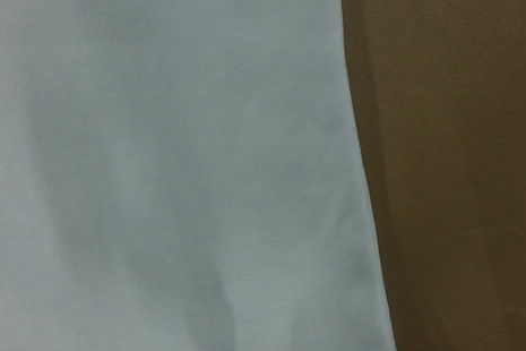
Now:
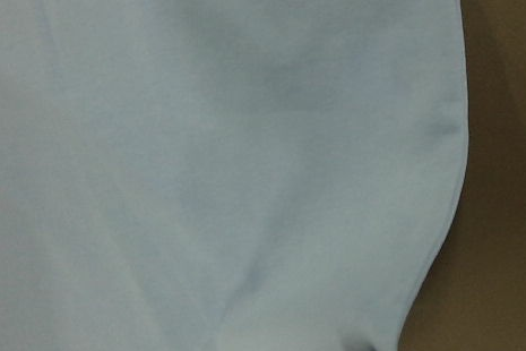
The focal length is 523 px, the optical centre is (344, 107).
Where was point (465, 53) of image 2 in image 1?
out of view
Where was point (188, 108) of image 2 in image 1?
out of view
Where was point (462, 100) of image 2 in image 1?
[331, 30]
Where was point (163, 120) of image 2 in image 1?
out of view
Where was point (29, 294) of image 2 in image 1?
out of view
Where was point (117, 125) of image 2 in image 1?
out of view
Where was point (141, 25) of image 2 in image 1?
out of view
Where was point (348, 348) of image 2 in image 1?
out of view
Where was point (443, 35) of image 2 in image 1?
out of view
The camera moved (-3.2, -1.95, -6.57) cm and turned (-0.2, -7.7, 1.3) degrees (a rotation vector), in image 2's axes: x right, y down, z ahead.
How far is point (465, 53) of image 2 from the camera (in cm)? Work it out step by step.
Match in image 1: out of view, so can't triangulate
Depth by eye ≈ 21.0 cm
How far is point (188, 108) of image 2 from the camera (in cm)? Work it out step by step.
Match in image 1: out of view, so can't triangulate
Depth by eye ≈ 23.7 cm
